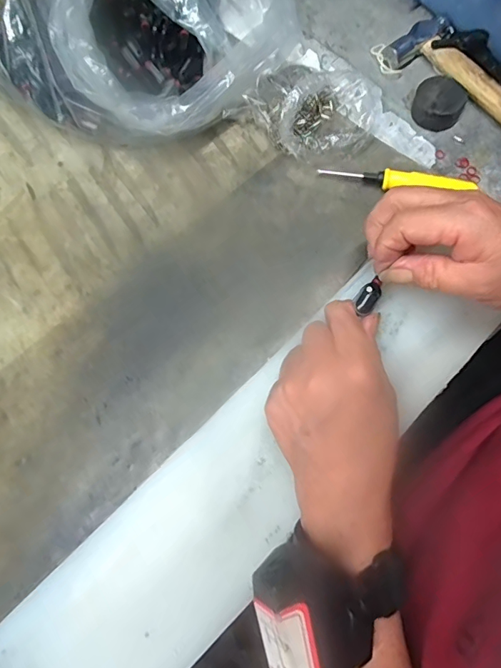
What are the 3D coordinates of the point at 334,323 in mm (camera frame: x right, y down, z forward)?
(51, -7, 278)

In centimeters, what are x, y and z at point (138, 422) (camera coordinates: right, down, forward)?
(-7.4, 5.8, 32.3)

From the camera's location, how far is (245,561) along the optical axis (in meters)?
0.291

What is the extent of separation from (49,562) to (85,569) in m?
0.030

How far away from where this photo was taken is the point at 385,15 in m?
0.373

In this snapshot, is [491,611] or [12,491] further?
[12,491]

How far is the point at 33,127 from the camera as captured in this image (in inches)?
15.05

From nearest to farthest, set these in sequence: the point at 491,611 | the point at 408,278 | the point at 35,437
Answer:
the point at 491,611
the point at 408,278
the point at 35,437

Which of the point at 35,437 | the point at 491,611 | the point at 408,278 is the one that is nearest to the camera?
the point at 491,611

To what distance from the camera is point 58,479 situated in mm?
323

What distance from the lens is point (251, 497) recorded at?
298 mm

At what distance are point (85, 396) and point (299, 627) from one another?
0.200 meters

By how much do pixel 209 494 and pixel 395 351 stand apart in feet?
0.495

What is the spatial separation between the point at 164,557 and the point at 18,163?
31.9cm

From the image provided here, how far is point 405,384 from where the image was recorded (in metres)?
0.300

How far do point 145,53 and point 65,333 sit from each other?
0.235 m

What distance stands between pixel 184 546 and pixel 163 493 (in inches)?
1.30

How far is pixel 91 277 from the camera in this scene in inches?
13.81

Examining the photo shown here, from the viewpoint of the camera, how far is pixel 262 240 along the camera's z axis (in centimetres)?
34.0

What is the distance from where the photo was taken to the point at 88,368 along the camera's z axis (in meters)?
0.337

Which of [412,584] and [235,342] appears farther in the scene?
[235,342]

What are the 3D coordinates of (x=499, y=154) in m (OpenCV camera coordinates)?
(0.197, -0.141, 0.336)

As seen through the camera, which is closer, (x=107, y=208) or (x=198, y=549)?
(x=198, y=549)
